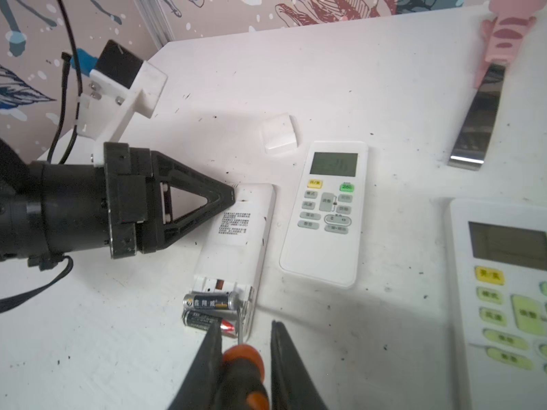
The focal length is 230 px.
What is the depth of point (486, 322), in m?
0.12
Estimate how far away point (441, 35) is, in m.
0.30
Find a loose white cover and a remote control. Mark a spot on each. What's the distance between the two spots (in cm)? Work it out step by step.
Loose white cover: pixel (278, 137), depth: about 25.5 cm
Remote control: pixel (240, 228), depth: about 19.5 cm
Gap in the image plane: about 9.6 cm
Depth gap = 25.5 - 19.5 = 6.0 cm
Total distance = sqrt(gap in the image plane^2 + depth gap^2) = sqrt(9.6^2 + 6.0^2) = 11.3 cm
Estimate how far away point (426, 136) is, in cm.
21.7
